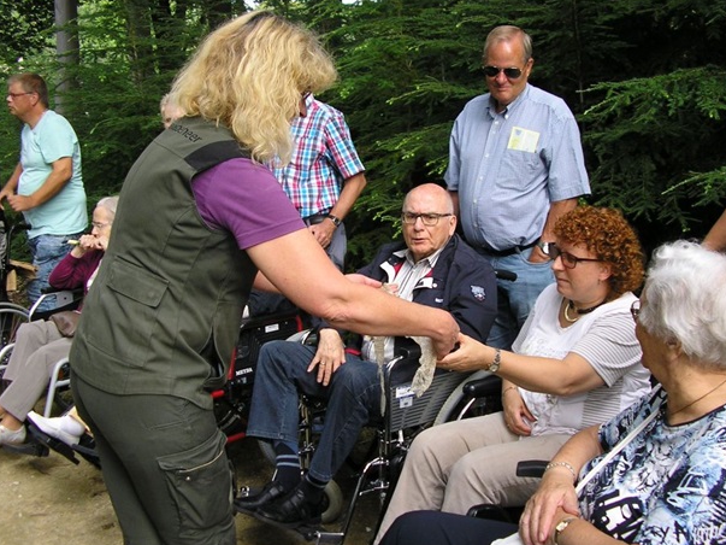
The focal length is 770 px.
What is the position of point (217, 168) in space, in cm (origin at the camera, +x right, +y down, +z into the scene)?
(-33, -23, 173)

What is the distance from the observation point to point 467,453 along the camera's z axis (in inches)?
100

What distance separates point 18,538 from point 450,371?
2.06 meters

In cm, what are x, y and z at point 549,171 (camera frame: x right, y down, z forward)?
(85, -46, 348)

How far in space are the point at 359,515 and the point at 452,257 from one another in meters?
1.22

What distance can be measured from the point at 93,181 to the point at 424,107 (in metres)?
3.40

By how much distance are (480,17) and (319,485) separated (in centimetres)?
266

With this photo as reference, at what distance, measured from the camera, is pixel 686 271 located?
1.87m

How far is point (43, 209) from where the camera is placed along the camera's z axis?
16.8 feet

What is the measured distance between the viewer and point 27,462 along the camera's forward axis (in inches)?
163

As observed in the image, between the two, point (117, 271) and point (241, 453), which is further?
point (241, 453)

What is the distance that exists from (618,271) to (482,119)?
132 centimetres

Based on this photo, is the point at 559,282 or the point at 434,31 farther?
the point at 434,31

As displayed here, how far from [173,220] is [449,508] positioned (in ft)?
4.47

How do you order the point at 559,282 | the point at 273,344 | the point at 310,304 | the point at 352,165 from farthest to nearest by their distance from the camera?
1. the point at 352,165
2. the point at 273,344
3. the point at 559,282
4. the point at 310,304

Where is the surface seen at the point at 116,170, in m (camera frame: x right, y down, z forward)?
(-2.17, -0.90, 6.81)

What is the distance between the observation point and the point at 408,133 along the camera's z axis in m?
4.51

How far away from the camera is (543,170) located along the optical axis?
3.52m

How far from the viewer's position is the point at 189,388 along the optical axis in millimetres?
1834

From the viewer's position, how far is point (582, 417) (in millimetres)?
2573

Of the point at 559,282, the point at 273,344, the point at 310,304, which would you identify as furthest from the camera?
the point at 273,344

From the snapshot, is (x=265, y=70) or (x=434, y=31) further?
(x=434, y=31)

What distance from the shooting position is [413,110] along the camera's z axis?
4.91 m
